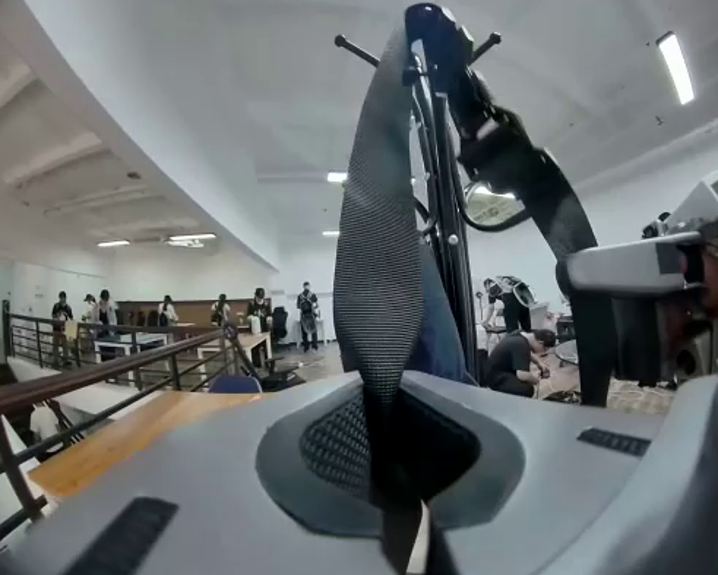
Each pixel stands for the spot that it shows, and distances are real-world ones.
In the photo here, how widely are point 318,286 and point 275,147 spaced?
3.770m

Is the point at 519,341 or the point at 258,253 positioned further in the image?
the point at 258,253

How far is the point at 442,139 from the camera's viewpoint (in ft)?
0.832

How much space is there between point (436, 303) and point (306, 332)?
5731mm

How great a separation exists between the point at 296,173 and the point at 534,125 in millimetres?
4212

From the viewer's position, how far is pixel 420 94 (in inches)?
10.64

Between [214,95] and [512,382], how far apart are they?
3.964 metres

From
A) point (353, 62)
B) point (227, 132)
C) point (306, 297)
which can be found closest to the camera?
point (353, 62)

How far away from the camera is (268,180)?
145.32 inches

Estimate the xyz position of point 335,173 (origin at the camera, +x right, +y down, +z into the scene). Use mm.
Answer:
(-315, -1420, 2546)

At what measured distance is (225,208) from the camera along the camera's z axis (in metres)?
2.258

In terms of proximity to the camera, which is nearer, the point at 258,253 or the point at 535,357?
the point at 535,357

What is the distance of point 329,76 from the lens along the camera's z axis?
73.46 inches

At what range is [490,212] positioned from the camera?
451.1cm

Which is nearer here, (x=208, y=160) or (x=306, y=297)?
(x=208, y=160)

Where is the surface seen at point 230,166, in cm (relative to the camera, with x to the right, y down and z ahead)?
(-161.3, -143.9, 229.6)

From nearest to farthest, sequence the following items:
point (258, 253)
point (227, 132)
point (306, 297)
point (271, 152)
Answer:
point (227, 132), point (271, 152), point (258, 253), point (306, 297)

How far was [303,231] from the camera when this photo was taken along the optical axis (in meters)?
6.028

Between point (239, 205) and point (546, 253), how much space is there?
5782 millimetres

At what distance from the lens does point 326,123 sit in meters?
2.586

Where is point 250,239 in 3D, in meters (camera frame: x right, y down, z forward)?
(-1.709, -0.727, 3.273)

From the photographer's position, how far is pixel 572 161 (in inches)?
101.20

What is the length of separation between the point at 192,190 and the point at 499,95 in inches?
147.55
